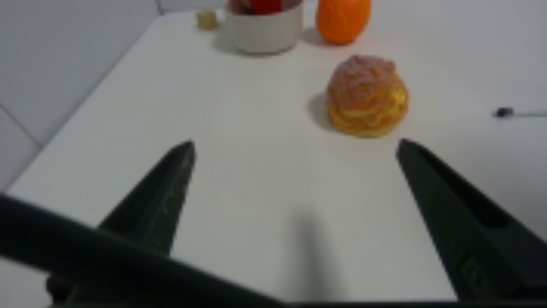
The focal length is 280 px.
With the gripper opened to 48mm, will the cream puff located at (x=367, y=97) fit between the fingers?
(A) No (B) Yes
(A)
